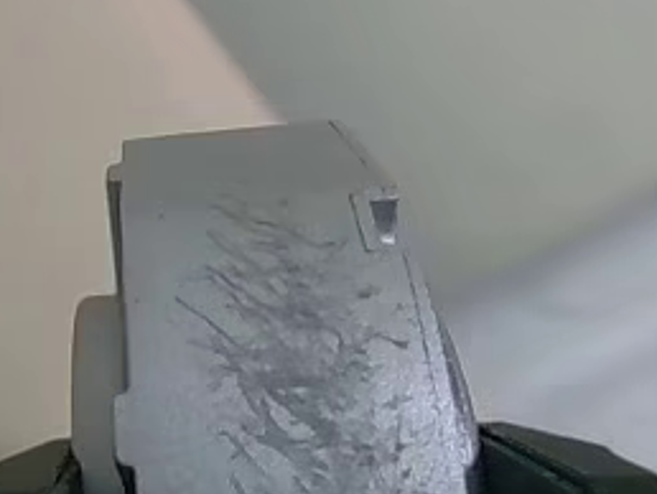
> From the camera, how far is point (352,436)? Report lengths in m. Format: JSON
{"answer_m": 0.09}
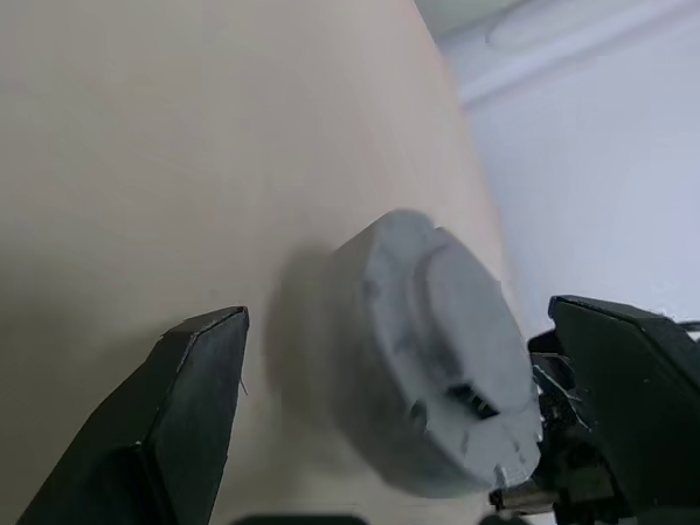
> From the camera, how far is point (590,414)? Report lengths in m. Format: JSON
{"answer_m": 0.09}
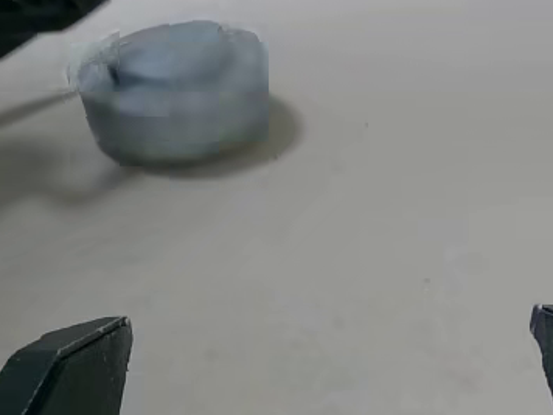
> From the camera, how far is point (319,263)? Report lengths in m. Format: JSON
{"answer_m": 0.23}
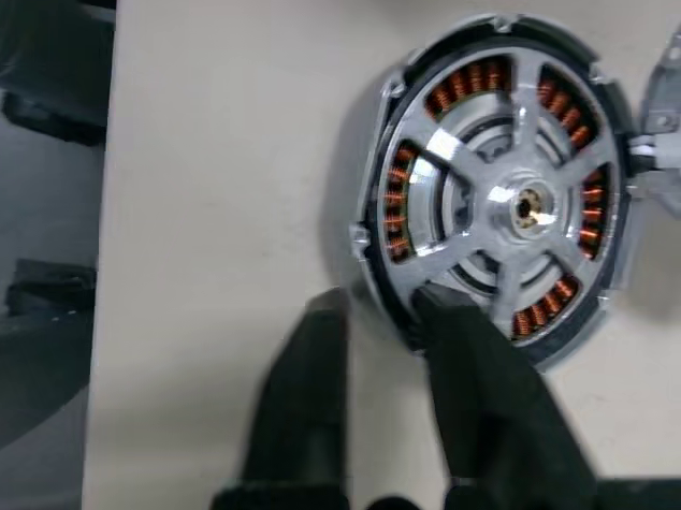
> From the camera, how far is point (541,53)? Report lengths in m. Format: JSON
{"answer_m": 0.10}
